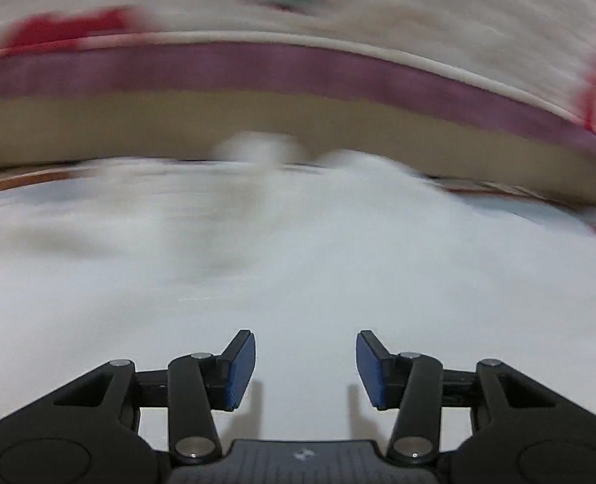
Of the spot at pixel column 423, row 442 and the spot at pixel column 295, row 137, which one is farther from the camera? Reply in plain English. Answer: The spot at pixel column 295, row 137 sits farther back.
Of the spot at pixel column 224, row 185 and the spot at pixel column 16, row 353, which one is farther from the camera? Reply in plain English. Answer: The spot at pixel column 224, row 185 sits farther back.
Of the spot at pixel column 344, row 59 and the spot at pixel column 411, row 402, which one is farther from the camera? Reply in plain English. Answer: The spot at pixel column 344, row 59 sits farther back.
